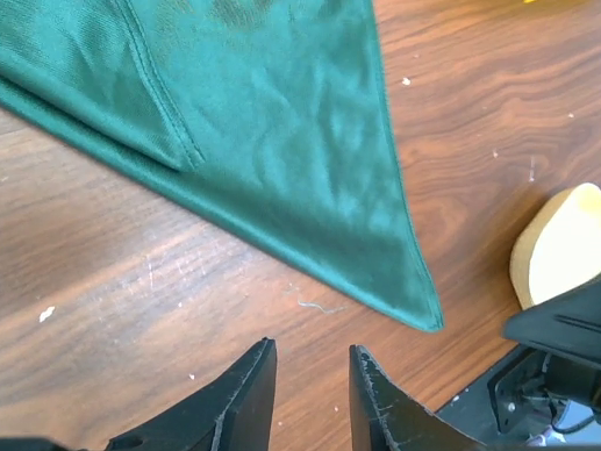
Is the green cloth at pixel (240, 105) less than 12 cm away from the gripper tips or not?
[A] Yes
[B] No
B
